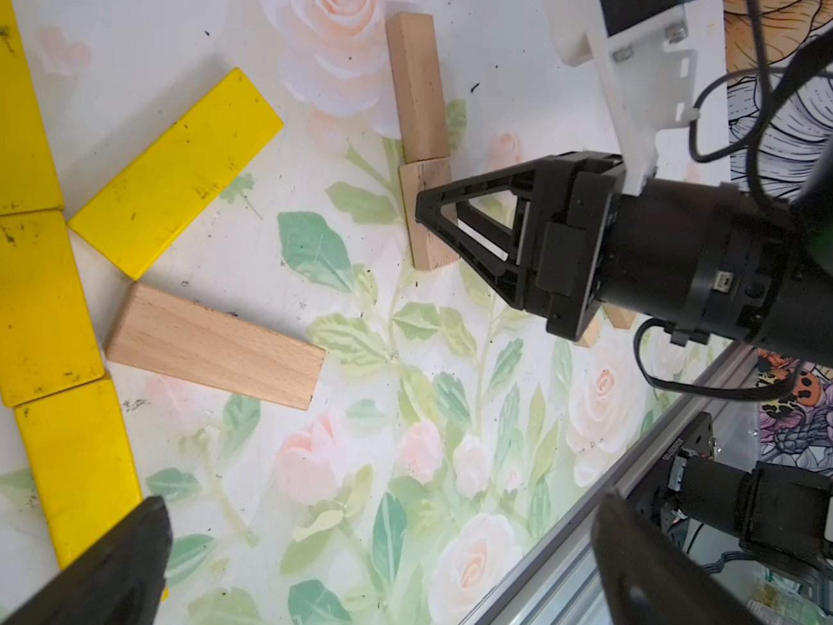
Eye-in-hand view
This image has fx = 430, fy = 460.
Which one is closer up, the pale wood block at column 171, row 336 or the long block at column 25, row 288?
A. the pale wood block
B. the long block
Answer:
B
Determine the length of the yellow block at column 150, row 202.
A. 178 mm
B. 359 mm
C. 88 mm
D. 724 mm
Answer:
C
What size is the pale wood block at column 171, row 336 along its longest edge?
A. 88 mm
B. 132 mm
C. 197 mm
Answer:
A
